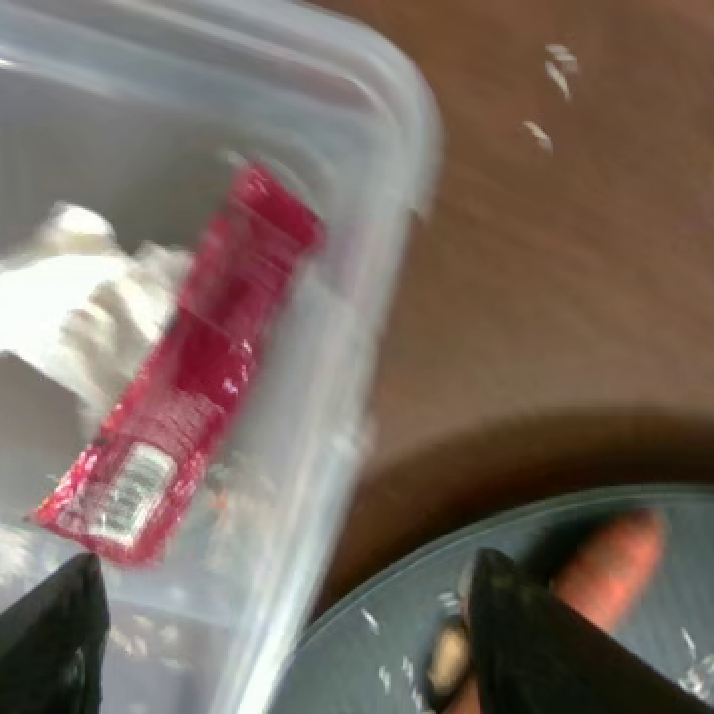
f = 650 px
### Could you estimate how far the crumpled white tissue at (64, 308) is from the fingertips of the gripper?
About 15.1 cm

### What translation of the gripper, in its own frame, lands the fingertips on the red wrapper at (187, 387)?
Left by 3.4 cm, then down by 3.0 cm, then forward by 11.5 cm

